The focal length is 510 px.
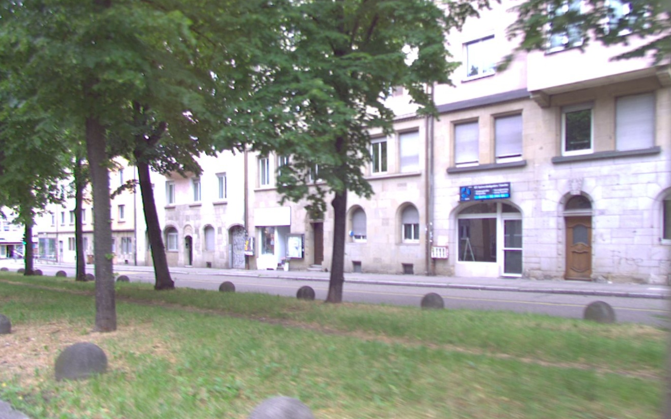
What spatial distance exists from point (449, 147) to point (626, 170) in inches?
270

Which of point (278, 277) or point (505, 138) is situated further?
point (278, 277)

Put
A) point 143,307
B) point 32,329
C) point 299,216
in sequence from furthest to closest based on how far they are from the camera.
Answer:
point 299,216 → point 143,307 → point 32,329

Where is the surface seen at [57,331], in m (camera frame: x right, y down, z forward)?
(-4.51, 1.93, 8.47)

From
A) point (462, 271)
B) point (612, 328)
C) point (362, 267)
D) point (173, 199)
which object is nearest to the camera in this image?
point (612, 328)

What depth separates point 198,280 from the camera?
26741 mm

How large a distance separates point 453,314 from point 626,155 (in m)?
11.0

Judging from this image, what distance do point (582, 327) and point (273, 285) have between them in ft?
50.3

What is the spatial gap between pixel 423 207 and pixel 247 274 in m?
11.6

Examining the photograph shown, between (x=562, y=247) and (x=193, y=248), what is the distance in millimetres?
25277

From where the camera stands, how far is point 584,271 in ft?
56.2

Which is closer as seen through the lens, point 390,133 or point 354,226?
point 390,133

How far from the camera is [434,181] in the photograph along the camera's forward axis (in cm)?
2114

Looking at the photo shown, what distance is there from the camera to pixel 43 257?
64855mm

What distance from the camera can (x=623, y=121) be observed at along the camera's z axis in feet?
53.5

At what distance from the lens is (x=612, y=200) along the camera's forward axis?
53.4 ft

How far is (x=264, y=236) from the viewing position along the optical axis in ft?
101

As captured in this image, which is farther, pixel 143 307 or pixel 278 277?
pixel 278 277

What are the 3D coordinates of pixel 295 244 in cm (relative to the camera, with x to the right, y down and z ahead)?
(-208, 182, 2734)

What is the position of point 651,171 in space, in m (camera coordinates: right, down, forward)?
(9.91, -1.18, 15.46)

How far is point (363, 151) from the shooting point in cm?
982

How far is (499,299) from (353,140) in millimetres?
6510

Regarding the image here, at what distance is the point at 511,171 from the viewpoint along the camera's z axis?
18773 mm
